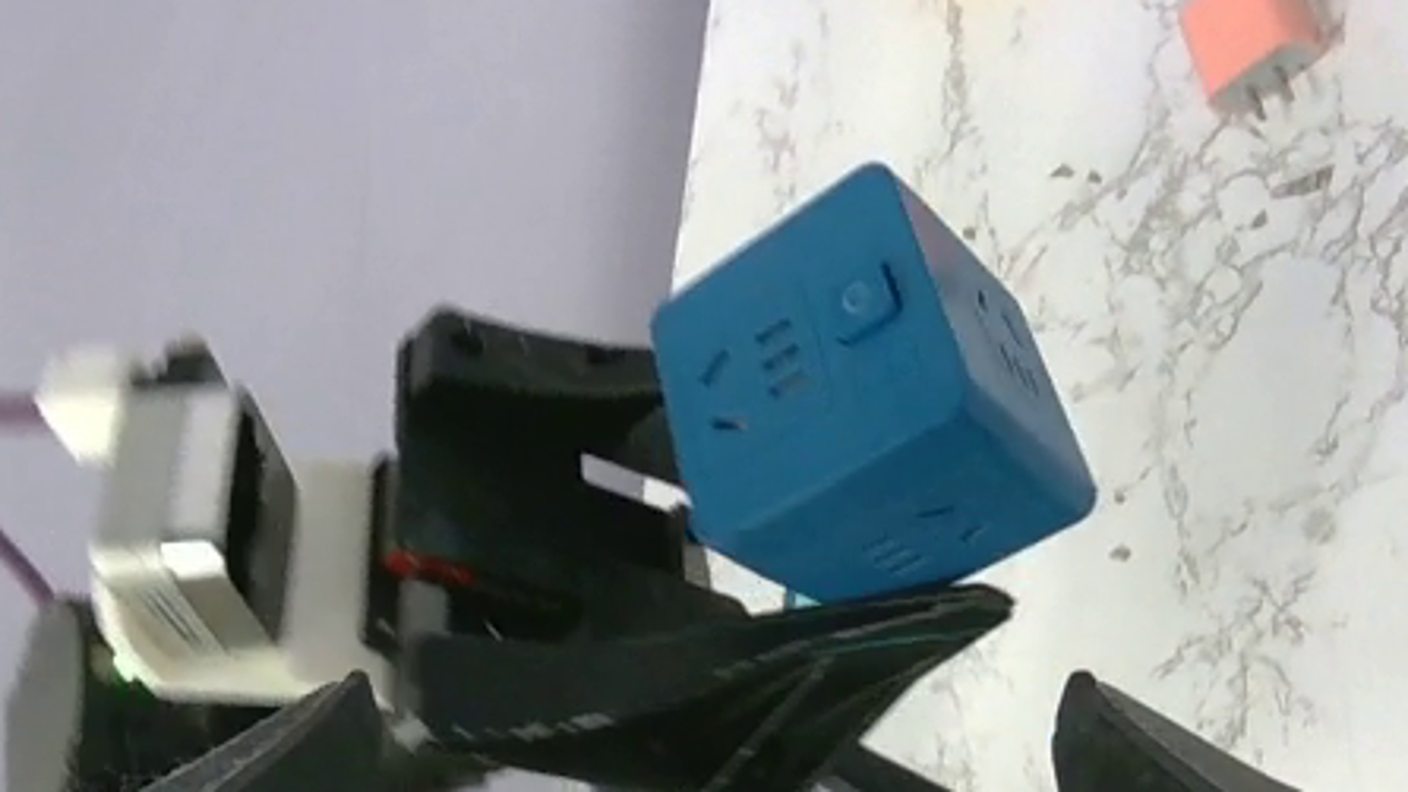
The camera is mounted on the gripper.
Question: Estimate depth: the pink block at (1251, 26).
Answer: 47.2 centimeters.

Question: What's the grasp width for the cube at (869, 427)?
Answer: 7.5 centimeters.

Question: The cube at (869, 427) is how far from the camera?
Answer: 21.3 centimeters.

